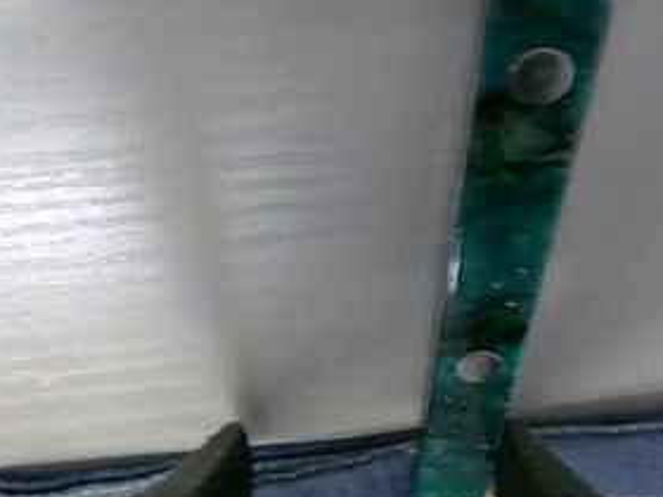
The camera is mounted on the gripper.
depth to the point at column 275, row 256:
12.1 centimeters
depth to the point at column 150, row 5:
9.5 centimeters
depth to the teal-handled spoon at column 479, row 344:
13.0 centimeters
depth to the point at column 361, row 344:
13.5 centimeters
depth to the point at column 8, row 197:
11.2 centimeters
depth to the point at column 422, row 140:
10.8 centimeters
